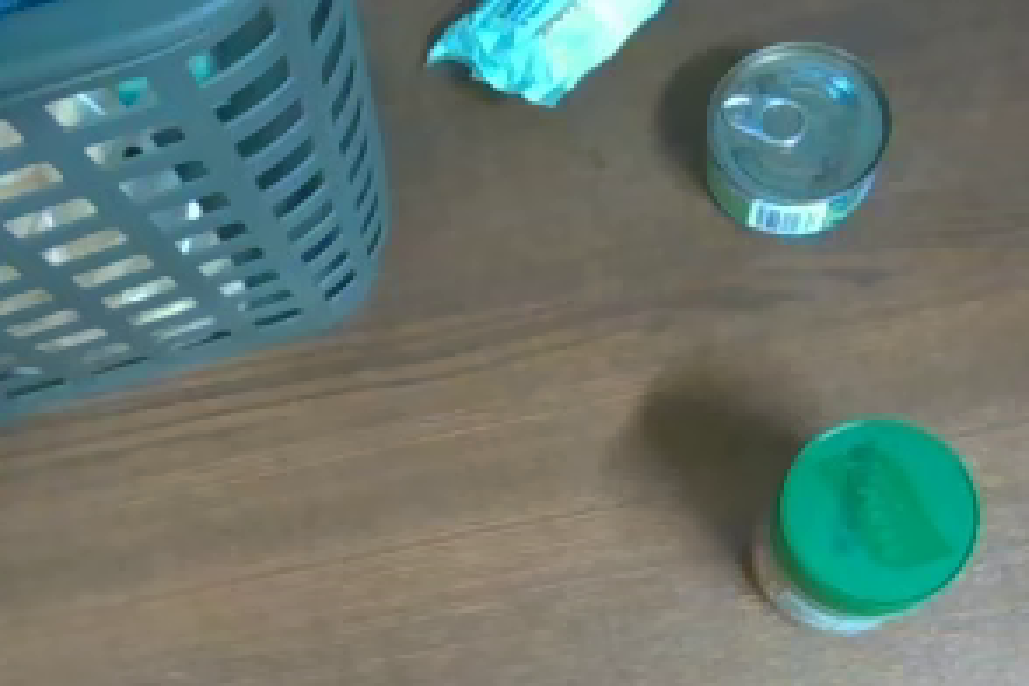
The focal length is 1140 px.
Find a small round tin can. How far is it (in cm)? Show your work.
Pixel: (799, 110)
Edge pixels: (798, 43), (798, 236)
Apparent size = 236 - 43 = 193 px
Physical size ≈ 8.2 cm
Depth = focal length · physical size / apparent size = 1140 · 8.2 / 193 = 48.4 cm
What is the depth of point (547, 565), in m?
0.48
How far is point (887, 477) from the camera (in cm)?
38.5
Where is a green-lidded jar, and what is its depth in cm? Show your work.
Pixel: (869, 530)
Edge pixels: (781, 486), (956, 574)
Apparent size = √((956 - 781)² + (574 - 486)²) = 196 px
Physical size ≈ 6.3 cm
Depth = focal length · physical size / apparent size = 1140 · 6.3 / 196 = 36.6 cm
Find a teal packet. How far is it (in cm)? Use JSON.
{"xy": [568, 8], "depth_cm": 49.7}
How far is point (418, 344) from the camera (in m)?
0.51
